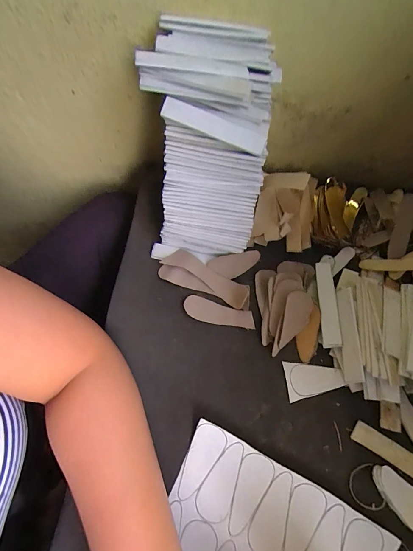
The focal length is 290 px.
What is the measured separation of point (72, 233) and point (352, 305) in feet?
1.25

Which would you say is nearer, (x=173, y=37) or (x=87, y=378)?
(x=87, y=378)

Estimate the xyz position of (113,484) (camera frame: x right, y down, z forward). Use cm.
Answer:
(-7.2, 16.2, 22.5)

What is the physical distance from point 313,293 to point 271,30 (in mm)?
288

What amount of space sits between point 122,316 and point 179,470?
17.0cm

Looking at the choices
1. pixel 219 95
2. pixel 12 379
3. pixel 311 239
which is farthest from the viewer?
pixel 311 239

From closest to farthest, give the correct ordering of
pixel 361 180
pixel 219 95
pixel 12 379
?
pixel 12 379
pixel 219 95
pixel 361 180

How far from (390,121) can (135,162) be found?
37.2cm

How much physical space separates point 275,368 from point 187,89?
0.31m

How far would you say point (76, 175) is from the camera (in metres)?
0.53

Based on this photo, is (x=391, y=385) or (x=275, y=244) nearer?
(x=391, y=385)

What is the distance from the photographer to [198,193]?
33.6 cm

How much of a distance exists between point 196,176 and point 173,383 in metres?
0.23

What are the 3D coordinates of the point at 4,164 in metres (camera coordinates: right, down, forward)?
(-0.358, -0.197, 0.512)

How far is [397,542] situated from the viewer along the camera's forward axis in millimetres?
266

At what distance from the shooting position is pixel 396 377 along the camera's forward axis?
297mm

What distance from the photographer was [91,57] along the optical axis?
342 millimetres

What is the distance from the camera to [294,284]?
1.167 feet

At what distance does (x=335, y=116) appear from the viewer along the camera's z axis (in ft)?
1.25

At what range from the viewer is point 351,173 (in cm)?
45.6

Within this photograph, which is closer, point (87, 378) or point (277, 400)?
point (87, 378)

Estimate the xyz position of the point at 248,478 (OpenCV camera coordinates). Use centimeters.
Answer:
(4.2, 19.9, 28.5)

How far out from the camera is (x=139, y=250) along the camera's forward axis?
1.261ft
